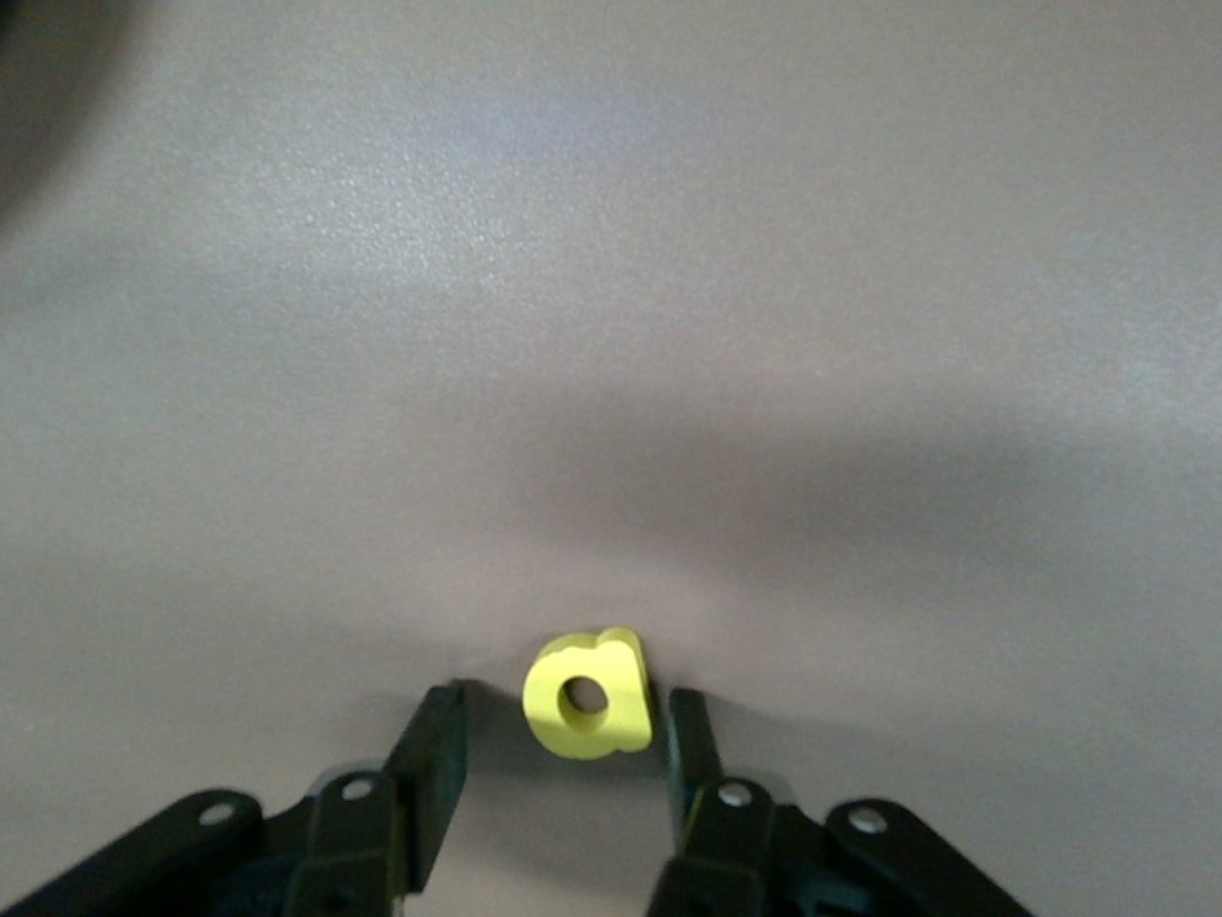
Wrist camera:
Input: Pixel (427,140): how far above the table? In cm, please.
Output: 0.0
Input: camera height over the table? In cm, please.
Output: 14.8
